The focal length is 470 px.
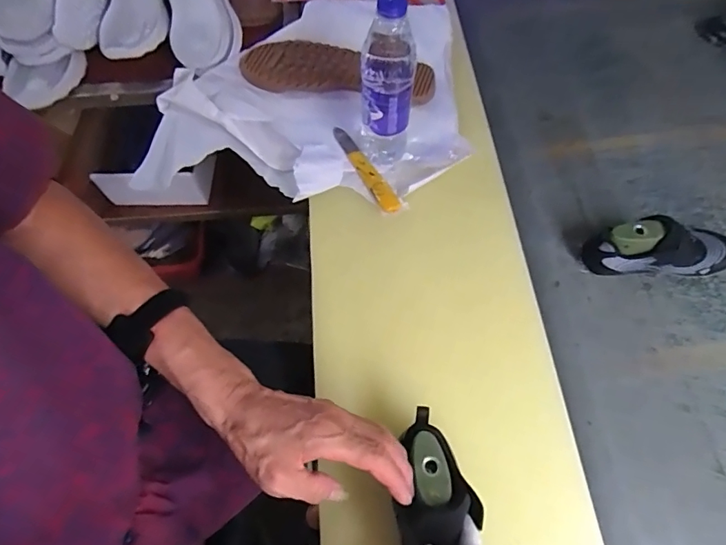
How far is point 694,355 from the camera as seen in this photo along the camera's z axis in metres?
0.59

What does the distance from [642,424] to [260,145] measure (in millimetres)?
588

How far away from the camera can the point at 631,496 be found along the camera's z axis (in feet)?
1.73

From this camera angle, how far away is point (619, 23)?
0.82m

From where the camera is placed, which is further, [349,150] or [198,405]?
[349,150]

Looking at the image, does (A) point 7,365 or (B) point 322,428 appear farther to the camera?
(B) point 322,428

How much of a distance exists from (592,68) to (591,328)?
1.600ft

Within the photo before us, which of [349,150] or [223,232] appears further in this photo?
[223,232]

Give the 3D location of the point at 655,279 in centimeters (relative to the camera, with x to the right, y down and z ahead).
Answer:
(39.3, 1.0, 63.5)

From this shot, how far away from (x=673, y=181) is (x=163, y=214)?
0.95 meters

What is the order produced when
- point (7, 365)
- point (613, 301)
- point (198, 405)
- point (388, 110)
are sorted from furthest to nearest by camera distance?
point (613, 301) → point (388, 110) → point (198, 405) → point (7, 365)

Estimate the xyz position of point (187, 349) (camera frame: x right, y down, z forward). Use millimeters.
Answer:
(-144, 63, 387)

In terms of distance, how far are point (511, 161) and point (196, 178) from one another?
58.1 centimetres

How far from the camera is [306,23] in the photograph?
2.386ft

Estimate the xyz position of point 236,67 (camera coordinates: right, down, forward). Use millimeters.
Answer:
(-190, -305, 706)

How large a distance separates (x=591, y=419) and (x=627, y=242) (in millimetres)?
220

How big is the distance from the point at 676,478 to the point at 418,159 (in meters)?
0.49

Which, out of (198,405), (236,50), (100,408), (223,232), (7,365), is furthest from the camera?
(223,232)

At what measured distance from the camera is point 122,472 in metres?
0.33

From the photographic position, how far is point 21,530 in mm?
269

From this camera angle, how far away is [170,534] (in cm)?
38.6

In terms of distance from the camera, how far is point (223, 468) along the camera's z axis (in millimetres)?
492

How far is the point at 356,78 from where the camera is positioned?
0.68 metres
